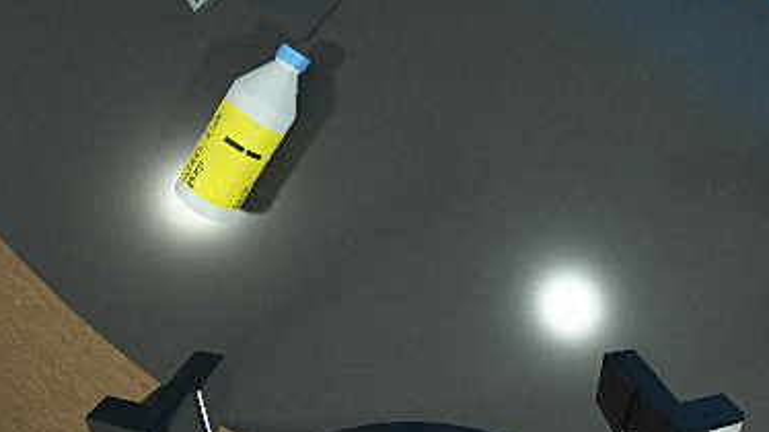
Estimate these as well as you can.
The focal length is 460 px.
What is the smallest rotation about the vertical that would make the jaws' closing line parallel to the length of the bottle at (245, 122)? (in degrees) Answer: 54
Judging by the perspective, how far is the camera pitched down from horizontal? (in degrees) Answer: 79
